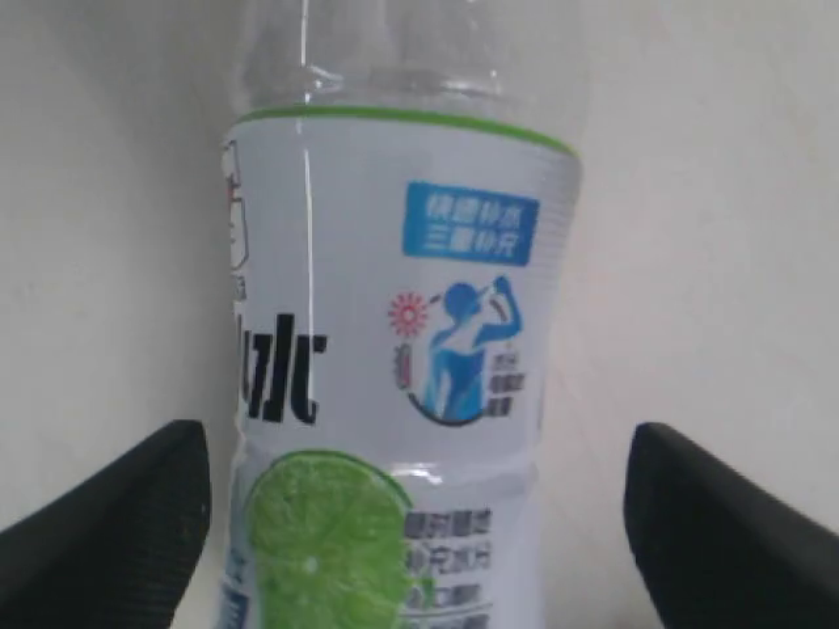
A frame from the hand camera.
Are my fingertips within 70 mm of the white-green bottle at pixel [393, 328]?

Yes

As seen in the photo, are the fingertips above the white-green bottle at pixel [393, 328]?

No

